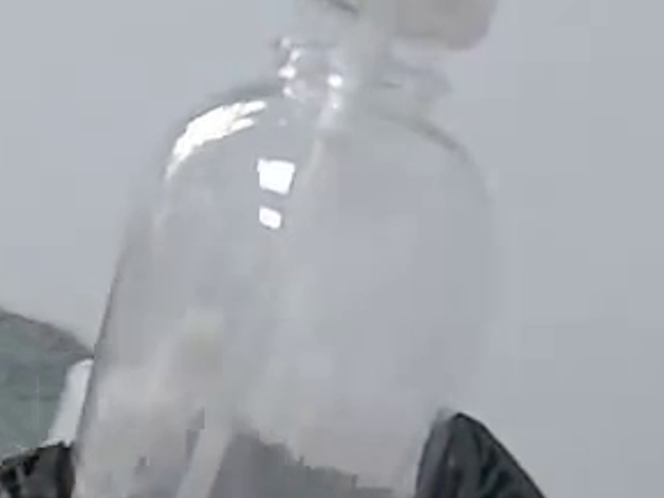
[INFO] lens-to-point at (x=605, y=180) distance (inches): 20.9
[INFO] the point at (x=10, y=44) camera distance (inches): 25.1
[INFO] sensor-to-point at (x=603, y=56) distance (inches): 20.2
